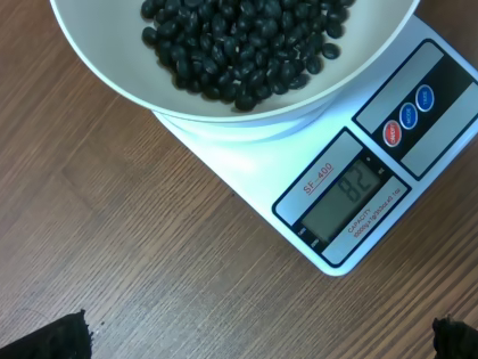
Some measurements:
Considering the bean-filled white bowl at (101, 23) and the scale at (331, 180), the one nearest the gripper tips turns out to be the scale.
